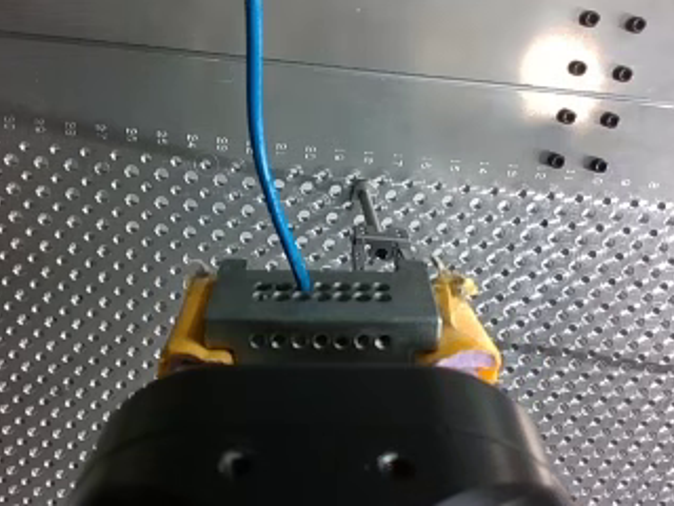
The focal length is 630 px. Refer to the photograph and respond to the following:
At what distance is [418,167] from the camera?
46.1cm

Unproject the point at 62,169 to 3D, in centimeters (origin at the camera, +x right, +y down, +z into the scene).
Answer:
(-19.7, -5.9, 45.4)

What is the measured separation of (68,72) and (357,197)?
21.5 cm

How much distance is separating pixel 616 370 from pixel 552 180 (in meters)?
0.175

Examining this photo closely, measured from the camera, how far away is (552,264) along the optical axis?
1.611 feet

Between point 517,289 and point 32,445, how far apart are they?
16.69 inches

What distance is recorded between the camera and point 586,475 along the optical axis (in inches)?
22.15

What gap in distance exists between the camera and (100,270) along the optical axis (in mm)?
481

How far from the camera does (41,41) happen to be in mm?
423

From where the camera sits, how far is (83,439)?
53.1 cm

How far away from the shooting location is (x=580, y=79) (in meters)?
0.442

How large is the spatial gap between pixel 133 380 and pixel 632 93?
1.421 ft

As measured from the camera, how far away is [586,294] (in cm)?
49.9

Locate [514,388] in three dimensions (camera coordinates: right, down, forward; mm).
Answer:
(148, 113, 527)

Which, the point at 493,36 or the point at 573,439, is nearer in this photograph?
the point at 493,36

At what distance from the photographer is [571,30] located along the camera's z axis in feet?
1.414

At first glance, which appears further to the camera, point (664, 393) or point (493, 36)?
point (664, 393)

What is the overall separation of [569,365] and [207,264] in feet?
0.997

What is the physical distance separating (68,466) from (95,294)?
0.555 feet

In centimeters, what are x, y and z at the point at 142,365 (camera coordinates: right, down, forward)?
(-15.8, 9.1, 51.0)
